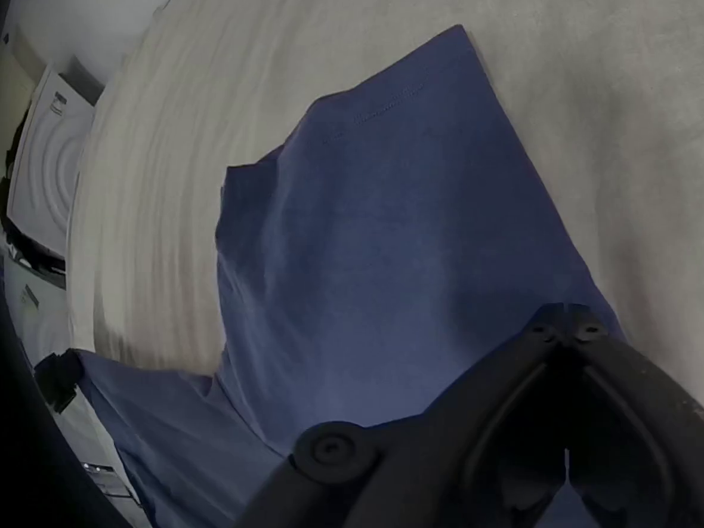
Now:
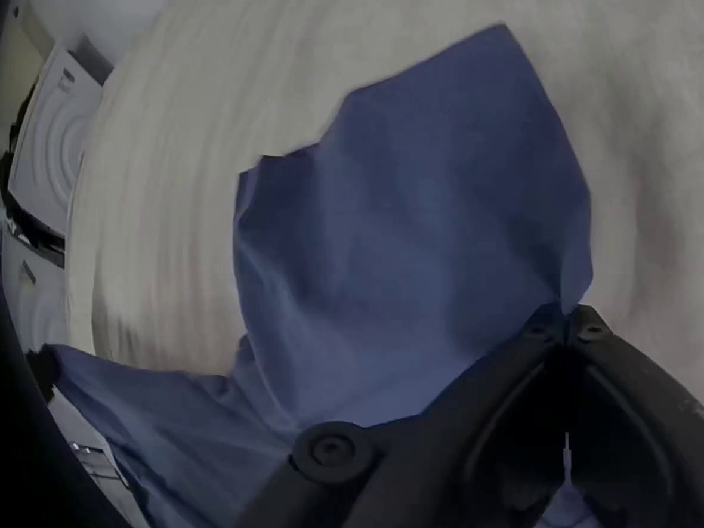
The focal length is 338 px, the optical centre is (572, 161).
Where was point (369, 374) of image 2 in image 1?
[346, 376]
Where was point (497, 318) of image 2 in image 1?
[460, 319]
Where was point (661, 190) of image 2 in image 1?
[620, 186]
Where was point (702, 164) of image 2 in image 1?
[663, 158]
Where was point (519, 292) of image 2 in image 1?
[479, 292]
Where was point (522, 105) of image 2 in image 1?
[480, 106]
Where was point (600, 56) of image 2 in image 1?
[558, 53]
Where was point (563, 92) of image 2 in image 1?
[521, 91]
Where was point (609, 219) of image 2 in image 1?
[566, 218]
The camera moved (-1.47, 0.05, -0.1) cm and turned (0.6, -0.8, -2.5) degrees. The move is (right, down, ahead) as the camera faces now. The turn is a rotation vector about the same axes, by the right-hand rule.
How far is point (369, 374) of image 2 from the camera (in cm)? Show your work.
In image 1: (346, 376)
Lens distortion: too large to triangulate
Depth ≈ 10.4 cm
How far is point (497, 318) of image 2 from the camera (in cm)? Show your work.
In image 1: (460, 319)
Lens distortion: too large to triangulate
Depth ≈ 11.1 cm
